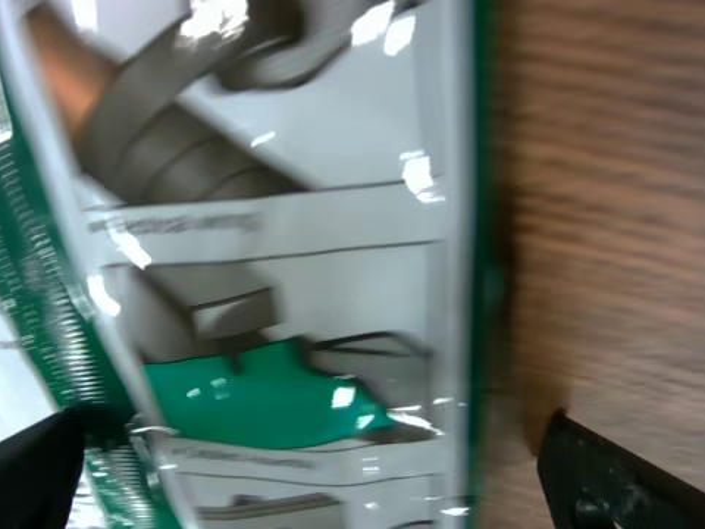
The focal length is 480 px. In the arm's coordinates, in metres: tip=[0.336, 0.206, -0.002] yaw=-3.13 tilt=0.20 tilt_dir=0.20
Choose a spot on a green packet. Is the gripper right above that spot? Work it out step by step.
Green packet: at (203, 162)
Where the gripper would land: (310, 437)
Gap right in the image ≈ -0.014 m
Gap up in the image ≈ 0.056 m
Image right, in the arm's axes = (cos(yaw), sin(yaw)) = (cos(-3.13), sin(-3.13)) = (-1.000, -0.012)
Image up, in the arm's axes = (-sin(yaw), cos(yaw)) = (0.012, -1.000)
Move = gap right · image right + gap up · image up = -0.014 · (-1.000, -0.012) + 0.056 · (0.012, -1.000) = (0.015, -0.056) m
Goal = tip + move = (0.336, 0.206) + (0.015, -0.056) = (0.351, 0.150) m
Distance to move = √(0.015² + (-0.056)²) = 0.058 m
Lined up (within 0.02 m)? 0.058 ≥ 0.02, so no
